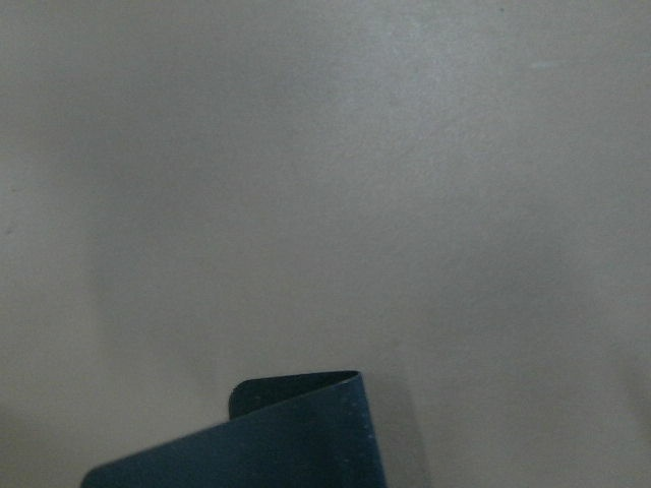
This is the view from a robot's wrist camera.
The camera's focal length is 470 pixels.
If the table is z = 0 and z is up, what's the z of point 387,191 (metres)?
0.000
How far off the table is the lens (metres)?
0.206
